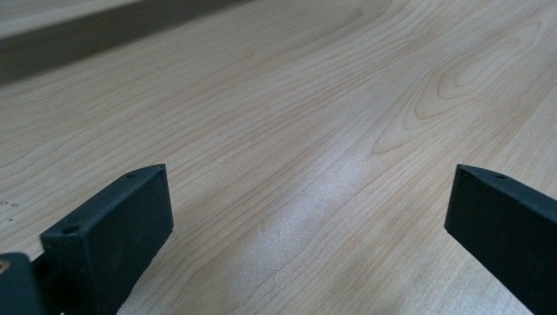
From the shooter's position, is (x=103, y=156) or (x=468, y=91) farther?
(x=468, y=91)

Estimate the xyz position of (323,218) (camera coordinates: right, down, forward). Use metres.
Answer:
(0.022, 0.030, 0.142)

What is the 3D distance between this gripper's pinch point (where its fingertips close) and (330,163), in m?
0.055

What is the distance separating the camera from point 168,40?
25.2 centimetres

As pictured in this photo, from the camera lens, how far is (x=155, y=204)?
85 millimetres

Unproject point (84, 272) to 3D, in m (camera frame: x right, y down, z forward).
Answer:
(-0.041, 0.024, 0.060)

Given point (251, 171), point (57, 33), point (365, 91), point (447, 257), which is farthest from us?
point (57, 33)

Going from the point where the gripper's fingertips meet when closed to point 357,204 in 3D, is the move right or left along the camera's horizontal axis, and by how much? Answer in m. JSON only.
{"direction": "right", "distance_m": 0.031}

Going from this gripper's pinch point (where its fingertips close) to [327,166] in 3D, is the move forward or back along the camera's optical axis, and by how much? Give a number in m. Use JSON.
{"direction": "forward", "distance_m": 0.050}

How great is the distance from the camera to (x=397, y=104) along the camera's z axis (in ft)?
0.647

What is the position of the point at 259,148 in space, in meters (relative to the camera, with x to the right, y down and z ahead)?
(-0.012, -0.005, 0.172)

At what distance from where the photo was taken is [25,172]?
0.515 ft

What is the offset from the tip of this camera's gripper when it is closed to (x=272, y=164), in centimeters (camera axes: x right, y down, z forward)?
(-1.3, -0.4, 5.0)

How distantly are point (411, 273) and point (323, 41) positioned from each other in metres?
0.196

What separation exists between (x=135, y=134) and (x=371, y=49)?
19.8 centimetres

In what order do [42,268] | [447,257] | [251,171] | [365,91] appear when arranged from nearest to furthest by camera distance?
[42,268]
[447,257]
[251,171]
[365,91]

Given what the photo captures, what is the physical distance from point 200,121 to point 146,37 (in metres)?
0.128

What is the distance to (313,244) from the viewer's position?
13.3 centimetres

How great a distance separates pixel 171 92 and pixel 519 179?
0.225m

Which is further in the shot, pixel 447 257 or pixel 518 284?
pixel 447 257

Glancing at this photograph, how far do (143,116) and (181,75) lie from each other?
48 millimetres

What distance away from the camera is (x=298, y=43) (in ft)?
0.806

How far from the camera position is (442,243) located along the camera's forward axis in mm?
134

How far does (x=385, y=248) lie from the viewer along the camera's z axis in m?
0.132

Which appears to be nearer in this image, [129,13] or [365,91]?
[365,91]

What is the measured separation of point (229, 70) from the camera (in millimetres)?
224
